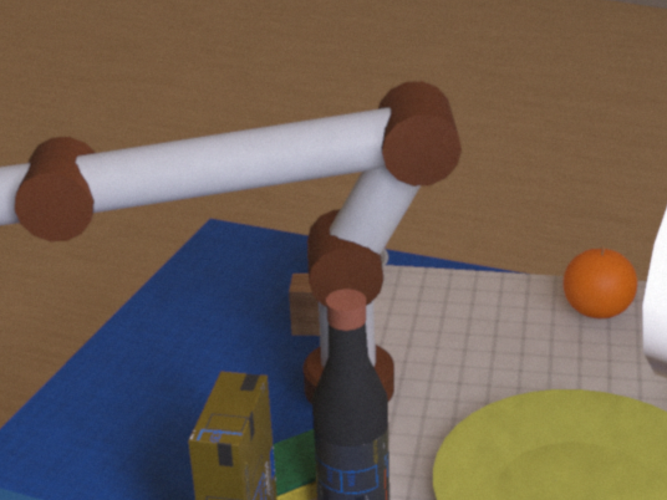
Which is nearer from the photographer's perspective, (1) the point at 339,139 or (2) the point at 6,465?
(1) the point at 339,139

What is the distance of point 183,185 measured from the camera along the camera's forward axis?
1075 mm

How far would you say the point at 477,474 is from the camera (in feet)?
3.61

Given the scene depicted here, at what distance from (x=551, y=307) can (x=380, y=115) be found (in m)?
0.38

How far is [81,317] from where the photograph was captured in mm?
2788

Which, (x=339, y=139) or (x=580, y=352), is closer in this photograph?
(x=339, y=139)

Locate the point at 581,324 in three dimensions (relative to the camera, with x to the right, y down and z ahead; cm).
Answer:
(25.8, 7.7, 131.3)

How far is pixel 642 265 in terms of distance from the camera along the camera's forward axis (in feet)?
9.48

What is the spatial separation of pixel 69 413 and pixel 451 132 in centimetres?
46.9

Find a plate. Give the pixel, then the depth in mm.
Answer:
(584,475), 1104 mm

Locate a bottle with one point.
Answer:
[351,433]

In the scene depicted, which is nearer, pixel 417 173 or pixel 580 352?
pixel 417 173

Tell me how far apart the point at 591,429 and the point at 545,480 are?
0.08 meters

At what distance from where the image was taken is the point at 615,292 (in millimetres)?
1278

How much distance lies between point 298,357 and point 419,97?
338 mm

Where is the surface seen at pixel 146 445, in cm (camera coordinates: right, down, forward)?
(-17.5, 18.3, 117.0)

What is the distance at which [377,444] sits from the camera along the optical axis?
3.232 feet

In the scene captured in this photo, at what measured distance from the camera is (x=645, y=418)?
1.15 m

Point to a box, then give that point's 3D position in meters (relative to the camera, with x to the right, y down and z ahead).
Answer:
(235, 465), at (-0.071, 0.157, 0.913)

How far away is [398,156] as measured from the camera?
1059 mm
